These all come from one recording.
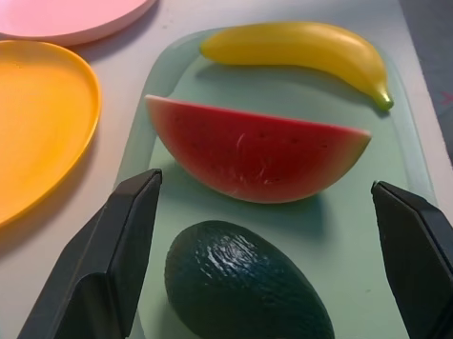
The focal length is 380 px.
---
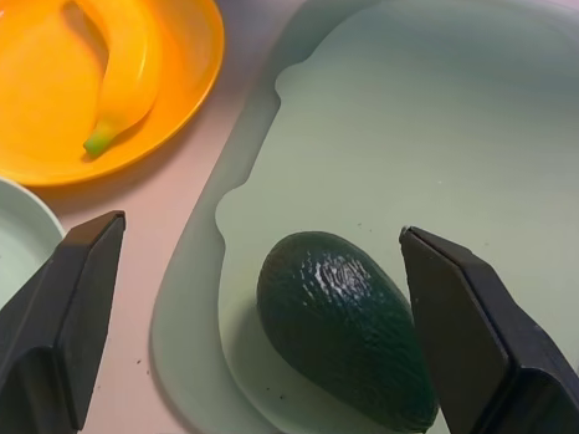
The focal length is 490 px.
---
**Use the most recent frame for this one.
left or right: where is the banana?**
left

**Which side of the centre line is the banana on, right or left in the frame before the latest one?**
right

